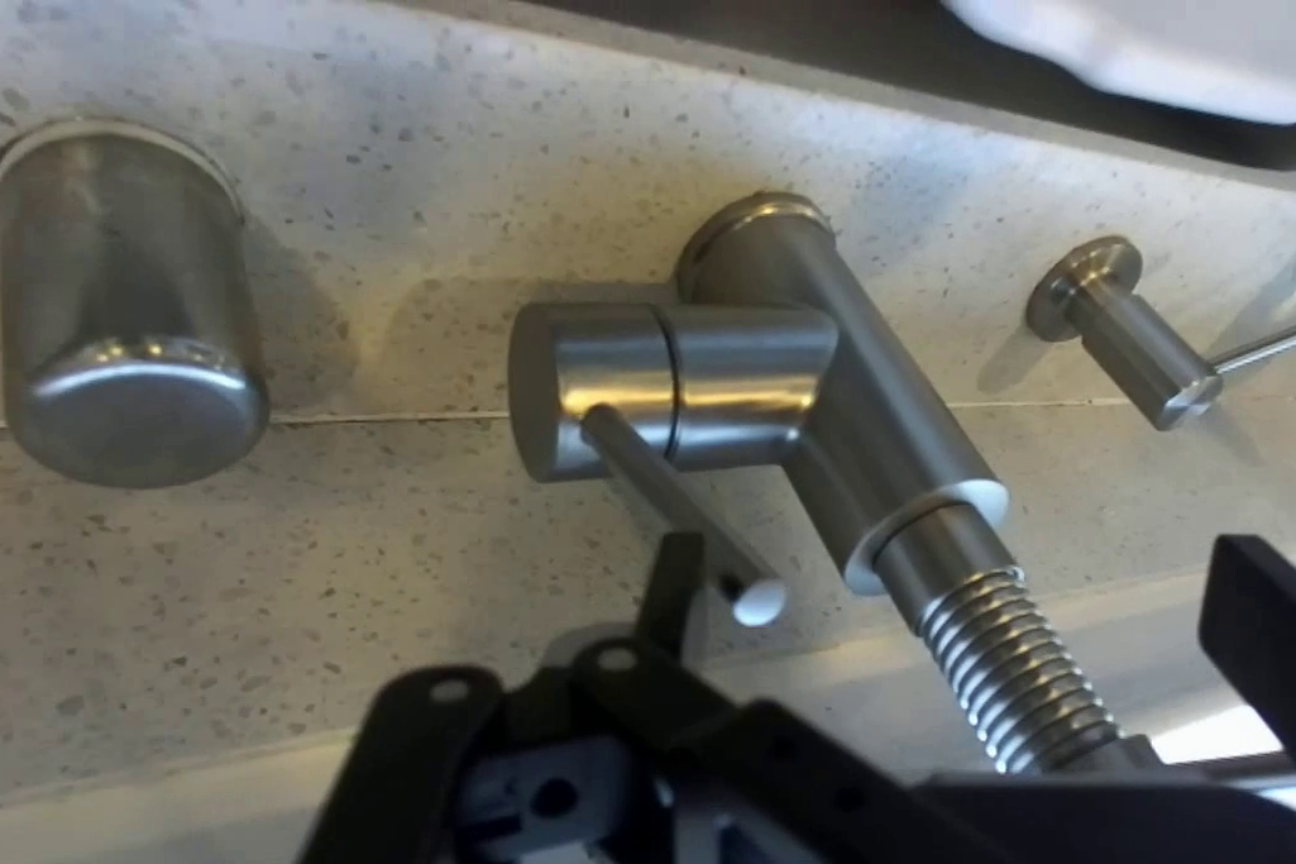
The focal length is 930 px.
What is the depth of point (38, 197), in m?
0.181
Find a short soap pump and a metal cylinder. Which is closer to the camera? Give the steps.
Short soap pump: at (1138, 328), depth ≈ 36.1 cm
Metal cylinder: at (133, 318), depth ≈ 17.0 cm
Comparison: 17.0 < 36.1
Closer: metal cylinder
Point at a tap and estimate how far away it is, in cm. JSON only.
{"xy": [874, 392], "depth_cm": 24.0}
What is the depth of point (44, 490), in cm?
22.5
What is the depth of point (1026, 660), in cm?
20.6
